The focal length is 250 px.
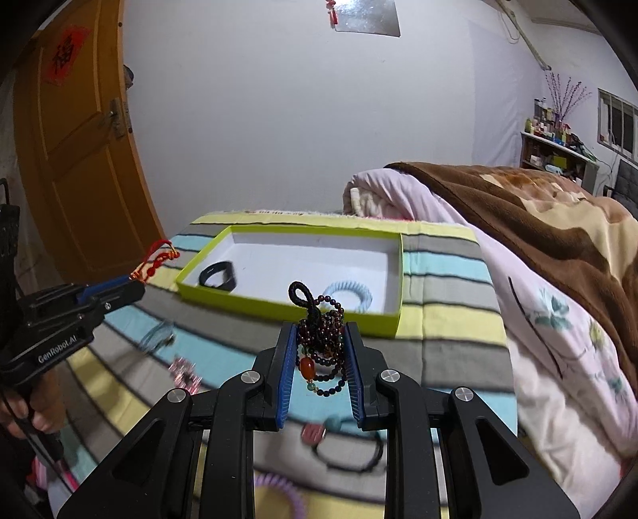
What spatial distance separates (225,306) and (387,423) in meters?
0.250

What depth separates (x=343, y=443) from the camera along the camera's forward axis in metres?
0.152

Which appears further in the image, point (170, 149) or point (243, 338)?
point (170, 149)

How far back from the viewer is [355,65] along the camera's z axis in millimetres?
966

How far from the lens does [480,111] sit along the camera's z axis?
3.941ft

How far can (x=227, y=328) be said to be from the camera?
25.7 centimetres

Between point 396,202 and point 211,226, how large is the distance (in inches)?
17.39

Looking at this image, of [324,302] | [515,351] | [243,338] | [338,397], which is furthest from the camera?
[515,351]

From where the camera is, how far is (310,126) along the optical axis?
3.738 ft

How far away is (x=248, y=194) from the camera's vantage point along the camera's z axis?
1.286 meters

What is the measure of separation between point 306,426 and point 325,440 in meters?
0.020

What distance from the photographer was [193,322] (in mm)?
268

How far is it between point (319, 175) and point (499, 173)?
3.063 ft

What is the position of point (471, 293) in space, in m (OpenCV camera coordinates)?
(0.186, 0.030, 0.254)

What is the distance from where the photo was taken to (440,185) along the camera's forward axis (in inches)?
21.57

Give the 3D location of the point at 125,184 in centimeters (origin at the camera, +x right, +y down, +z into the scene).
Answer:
(-84.1, -36.4, 78.0)

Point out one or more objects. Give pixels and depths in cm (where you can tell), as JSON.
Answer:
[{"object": "striped cloth", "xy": [439, 331], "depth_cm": 22.0}, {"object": "dark bead bracelet", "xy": [323, 339]}]

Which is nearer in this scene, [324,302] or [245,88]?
[324,302]
